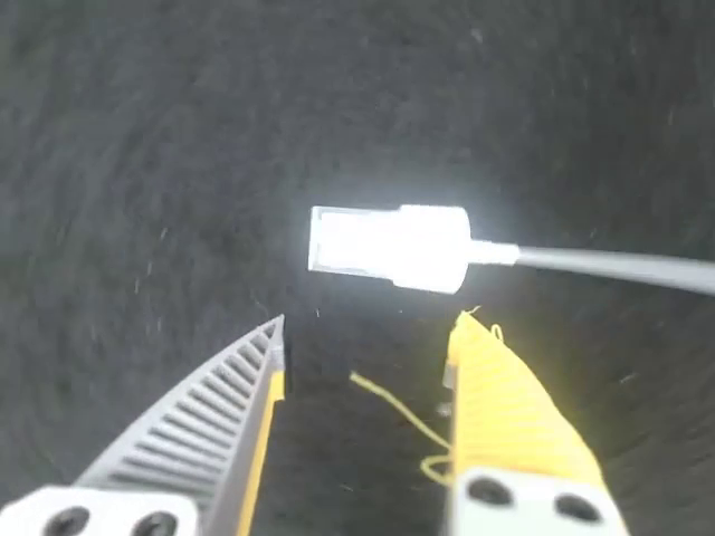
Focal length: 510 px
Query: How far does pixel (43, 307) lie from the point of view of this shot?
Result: ~153 mm
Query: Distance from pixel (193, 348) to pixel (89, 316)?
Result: ~32 mm
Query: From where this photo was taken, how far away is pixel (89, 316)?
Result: ~155 mm
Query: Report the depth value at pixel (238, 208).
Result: ~146 mm
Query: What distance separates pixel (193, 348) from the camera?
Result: ~161 mm
